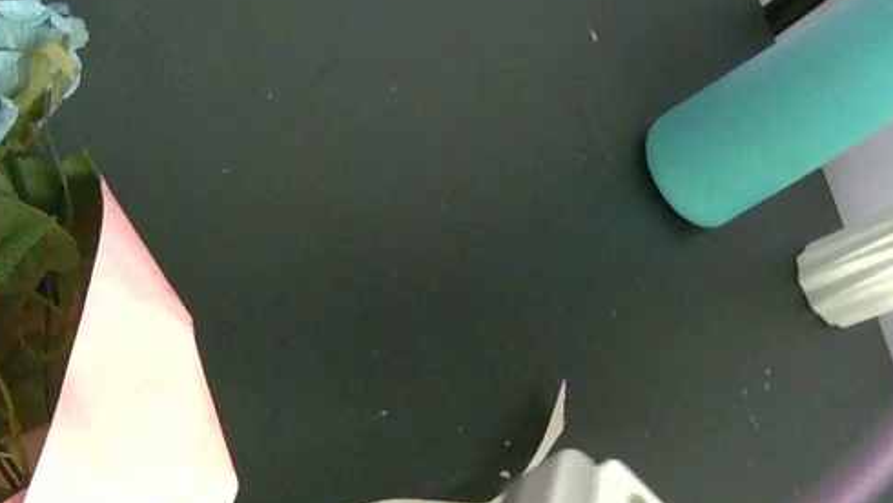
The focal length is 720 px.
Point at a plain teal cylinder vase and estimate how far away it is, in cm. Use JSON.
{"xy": [861, 66], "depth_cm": 43.1}
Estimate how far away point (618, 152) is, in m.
0.547
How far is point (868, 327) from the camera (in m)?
0.682
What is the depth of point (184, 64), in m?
0.366
